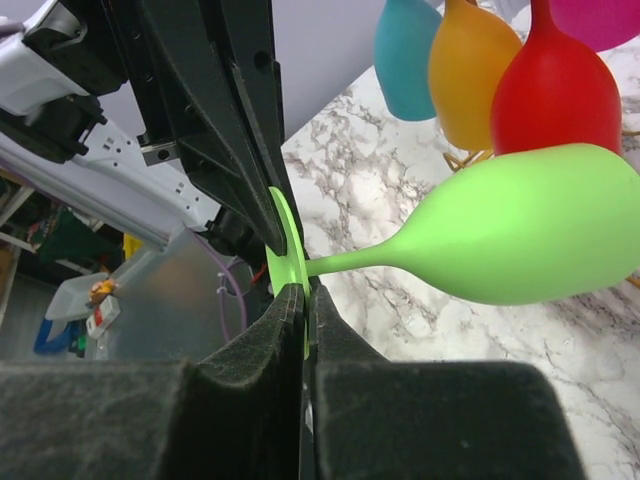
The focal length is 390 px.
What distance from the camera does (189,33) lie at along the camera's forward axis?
0.497ft

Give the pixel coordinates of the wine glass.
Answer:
[530,241]

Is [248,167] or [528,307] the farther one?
[528,307]

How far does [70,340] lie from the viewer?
230.8cm

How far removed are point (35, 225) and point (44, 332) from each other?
731 mm

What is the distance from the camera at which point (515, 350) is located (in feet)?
1.36

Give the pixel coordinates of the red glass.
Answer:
(555, 95)

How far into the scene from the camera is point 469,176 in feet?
0.60

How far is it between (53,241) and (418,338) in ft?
7.68

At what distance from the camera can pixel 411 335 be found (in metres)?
0.49

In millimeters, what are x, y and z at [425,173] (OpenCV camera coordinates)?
(156, -105, 596)

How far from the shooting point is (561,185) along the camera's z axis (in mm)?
167

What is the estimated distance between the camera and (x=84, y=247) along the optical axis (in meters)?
2.32

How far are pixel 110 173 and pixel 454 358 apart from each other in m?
0.49

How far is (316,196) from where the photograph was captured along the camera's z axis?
71.4cm

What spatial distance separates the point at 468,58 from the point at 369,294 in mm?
341

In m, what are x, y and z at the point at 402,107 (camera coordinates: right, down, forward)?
(0.079, -0.135, 0.390)

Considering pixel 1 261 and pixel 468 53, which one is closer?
pixel 468 53

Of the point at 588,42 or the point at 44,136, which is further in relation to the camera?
the point at 44,136
